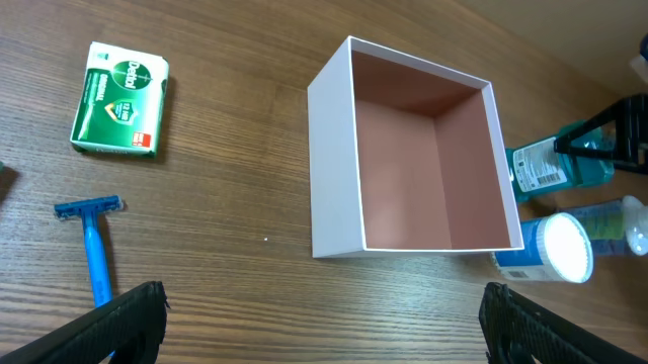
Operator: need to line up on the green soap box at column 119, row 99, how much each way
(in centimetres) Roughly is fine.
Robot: Left by 16 cm and up by 2 cm
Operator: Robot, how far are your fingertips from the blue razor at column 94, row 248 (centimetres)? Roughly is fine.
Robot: About 21 cm
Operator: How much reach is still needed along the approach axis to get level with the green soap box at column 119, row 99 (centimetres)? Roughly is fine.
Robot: About 18 cm
